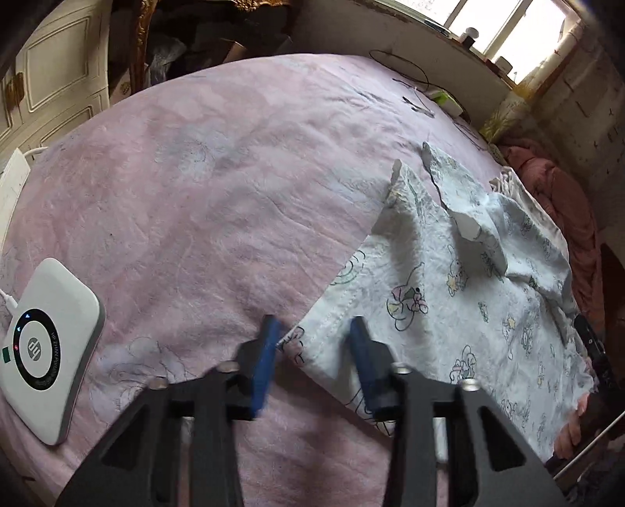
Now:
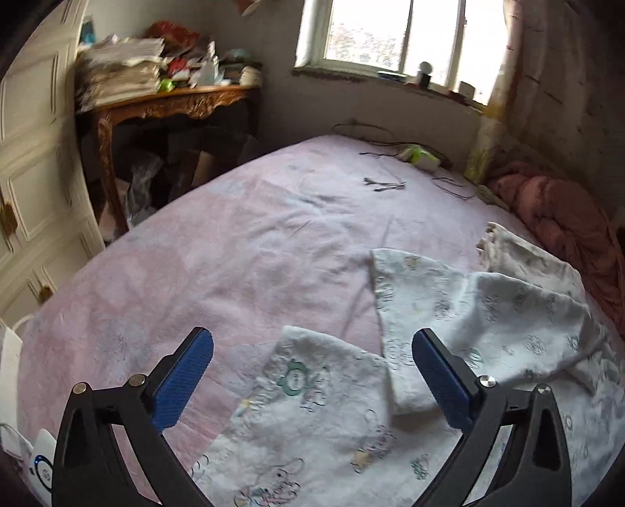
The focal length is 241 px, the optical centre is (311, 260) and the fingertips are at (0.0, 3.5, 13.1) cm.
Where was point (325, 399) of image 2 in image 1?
[422, 226]
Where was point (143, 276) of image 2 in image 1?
[220, 100]
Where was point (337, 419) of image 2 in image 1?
[431, 244]
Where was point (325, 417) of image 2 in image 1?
[425, 240]
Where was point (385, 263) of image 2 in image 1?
[436, 153]
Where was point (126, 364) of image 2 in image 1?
[207, 164]
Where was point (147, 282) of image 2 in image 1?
[228, 103]
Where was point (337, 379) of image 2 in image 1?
[426, 215]
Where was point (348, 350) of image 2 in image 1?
[429, 197]
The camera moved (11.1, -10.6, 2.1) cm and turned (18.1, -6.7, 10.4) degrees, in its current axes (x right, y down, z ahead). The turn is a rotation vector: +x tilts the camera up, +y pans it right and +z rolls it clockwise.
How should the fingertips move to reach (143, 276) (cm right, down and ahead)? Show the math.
Same point in image 1: (220, 100)
Lens distortion: too large to triangulate
Depth ≈ 24.6 cm
Right of the camera ≈ -20.9 cm
Down from the camera ≈ 2.0 cm
Offset = (right, down, depth) - fingertips = (-20.9, 2.0, 24.6) - (0.0, 3.5, 13.1) = (-20.9, -1.5, 11.5) cm
Would closing now pinch that exact spot? no
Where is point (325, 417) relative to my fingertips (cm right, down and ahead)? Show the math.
Same point in image 1: (425, 240)
Lens distortion: large, but it mostly cancels out here
With the camera's turn undone = (425, 240) rotated by (-18.1, 6.7, -10.4) degrees = (464, 293)
Disparity in x = 464 - 325 = 139 px
Pixels from centre = 464 - 311 = 153 px
Depth = (focal length * move right - pixels from centre * move ahead) / disparity = (241 * 11.1 - 153 * 2.1) / 139 = (2675.1 - 321.3) / 139 = 2353.8 / 139 = 16.9 cm
Right of the camera ≈ 1.2 cm
Down from the camera ≈ 13.0 cm
Offset = (right, down, depth) - fingertips = (1.2, 13.0, 16.9) - (0.0, 3.5, 13.1) = (1.2, 9.5, 3.8) cm
Would closing now pinch that exact spot? no
